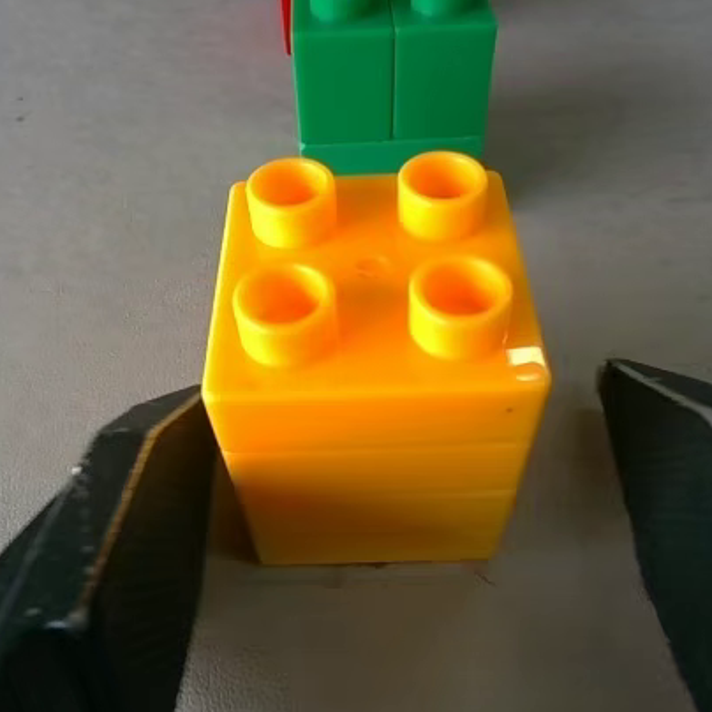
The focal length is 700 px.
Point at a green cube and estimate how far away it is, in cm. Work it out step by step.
Pixel: (443, 14)
Edges: (395, 40), (495, 34)
Apparent size = √((495 - 395)² + (40 - 34)²) = 100 px
Physical size ≈ 1.5 cm
Distance from the camera = focal length · physical size / apparent size = 700 · 1.5 / 100 = 10.5 cm
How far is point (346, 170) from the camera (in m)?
0.122
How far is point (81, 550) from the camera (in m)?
0.062
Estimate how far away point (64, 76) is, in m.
0.158
